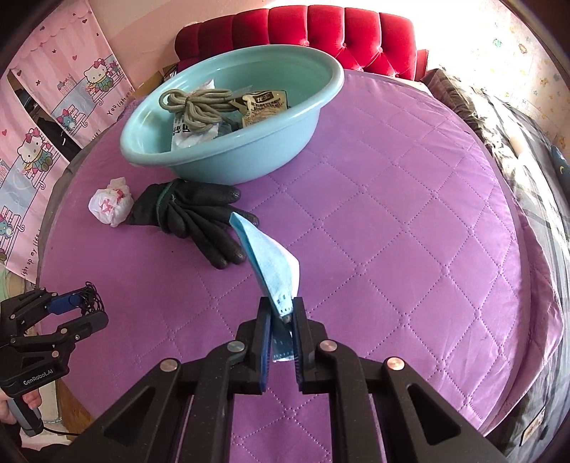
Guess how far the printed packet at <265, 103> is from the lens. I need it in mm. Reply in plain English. It's about 217 millimeters away.
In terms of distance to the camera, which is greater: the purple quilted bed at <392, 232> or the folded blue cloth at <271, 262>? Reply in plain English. The purple quilted bed is the more distant one.
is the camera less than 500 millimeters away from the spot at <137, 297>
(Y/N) Y
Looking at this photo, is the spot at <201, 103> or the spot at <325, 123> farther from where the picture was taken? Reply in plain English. That's the spot at <325, 123>.
